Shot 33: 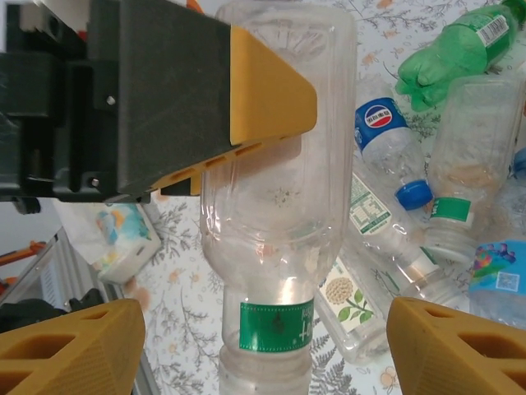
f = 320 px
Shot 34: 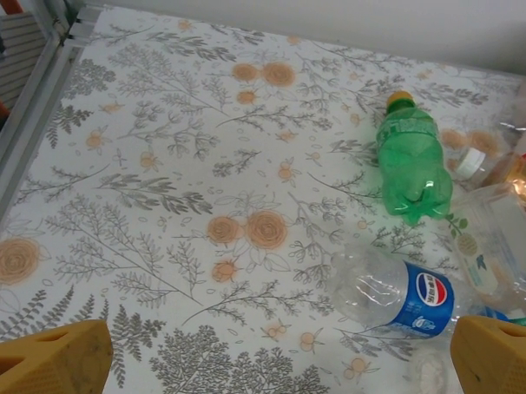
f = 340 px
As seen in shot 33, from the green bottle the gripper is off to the left.
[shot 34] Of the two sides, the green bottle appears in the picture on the right.
